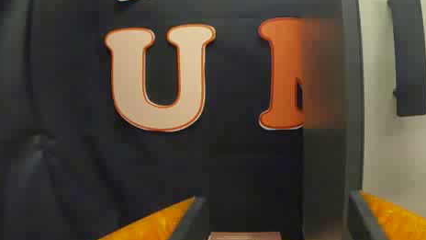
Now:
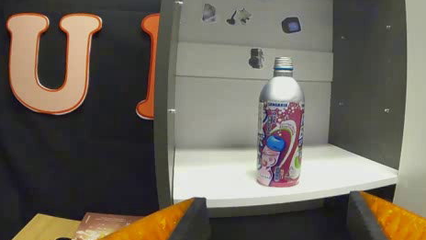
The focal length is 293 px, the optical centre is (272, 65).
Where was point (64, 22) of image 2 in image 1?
[172, 35]
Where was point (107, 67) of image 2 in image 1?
[225, 78]
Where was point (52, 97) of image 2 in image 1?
[164, 114]
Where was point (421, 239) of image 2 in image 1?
on the gripper
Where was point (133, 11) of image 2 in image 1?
[248, 18]
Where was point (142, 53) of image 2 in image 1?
[262, 61]
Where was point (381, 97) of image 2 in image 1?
out of view
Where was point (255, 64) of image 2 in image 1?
hidden
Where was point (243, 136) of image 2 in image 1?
hidden
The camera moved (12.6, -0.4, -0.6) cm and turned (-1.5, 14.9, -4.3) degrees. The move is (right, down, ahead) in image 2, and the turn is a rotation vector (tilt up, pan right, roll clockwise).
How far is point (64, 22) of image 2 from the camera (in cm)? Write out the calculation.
Same point in image 1: (172, 35)
Lens distortion: too large to triangulate
Depth ~ 62.6 cm
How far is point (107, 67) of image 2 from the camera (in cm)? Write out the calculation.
Same point in image 1: (225, 78)
Lens distortion: too large to triangulate
Depth ~ 65.9 cm
